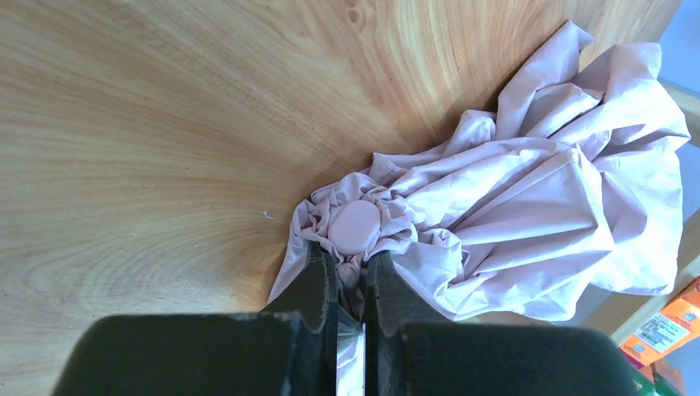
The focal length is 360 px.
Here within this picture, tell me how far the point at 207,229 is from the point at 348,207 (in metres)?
0.05

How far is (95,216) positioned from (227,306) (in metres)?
0.08

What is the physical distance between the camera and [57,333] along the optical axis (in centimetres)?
9.9

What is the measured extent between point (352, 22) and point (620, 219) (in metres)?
0.17

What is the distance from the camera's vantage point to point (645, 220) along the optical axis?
7.20 inches

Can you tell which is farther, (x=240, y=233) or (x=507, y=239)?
(x=507, y=239)

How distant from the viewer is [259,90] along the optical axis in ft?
0.32

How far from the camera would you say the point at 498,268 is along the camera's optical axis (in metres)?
0.18

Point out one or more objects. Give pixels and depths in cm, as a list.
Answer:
- light wooden table (148, 124): 8.2 cm
- round pink end cap (355, 225): 12.6 cm
- pale pink thin-fabric folding umbrella (513, 214): 17.6 cm

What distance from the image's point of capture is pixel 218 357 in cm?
3.1

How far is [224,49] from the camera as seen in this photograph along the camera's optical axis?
0.08m

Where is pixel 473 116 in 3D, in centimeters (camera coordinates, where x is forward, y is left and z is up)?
(18.1, -6.0, 4.3)

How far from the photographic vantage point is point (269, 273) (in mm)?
161

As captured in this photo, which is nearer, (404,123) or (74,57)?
(74,57)

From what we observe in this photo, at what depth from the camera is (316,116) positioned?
0.12 meters

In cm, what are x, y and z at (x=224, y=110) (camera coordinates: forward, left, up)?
(9.3, 3.5, 2.4)

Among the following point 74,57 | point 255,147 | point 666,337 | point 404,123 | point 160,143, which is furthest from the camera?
point 666,337

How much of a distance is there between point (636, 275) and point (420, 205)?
0.15 m
